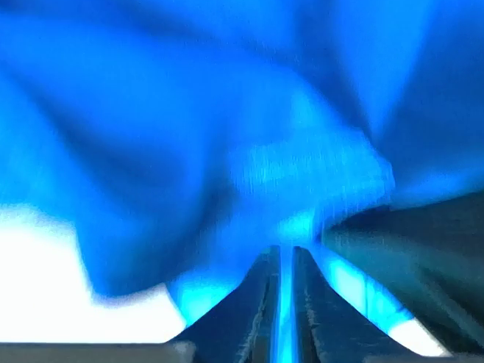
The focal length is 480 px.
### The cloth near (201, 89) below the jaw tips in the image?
no

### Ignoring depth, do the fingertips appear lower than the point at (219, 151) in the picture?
yes

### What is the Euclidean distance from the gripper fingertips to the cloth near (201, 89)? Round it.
6 cm

